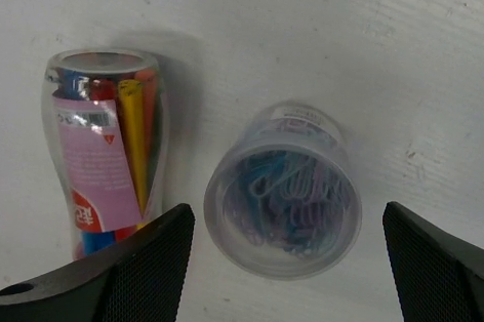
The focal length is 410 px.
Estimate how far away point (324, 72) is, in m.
0.181
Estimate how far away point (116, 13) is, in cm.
17.8
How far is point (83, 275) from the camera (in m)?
0.083
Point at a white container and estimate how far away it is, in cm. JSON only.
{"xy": [282, 204], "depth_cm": 15.4}
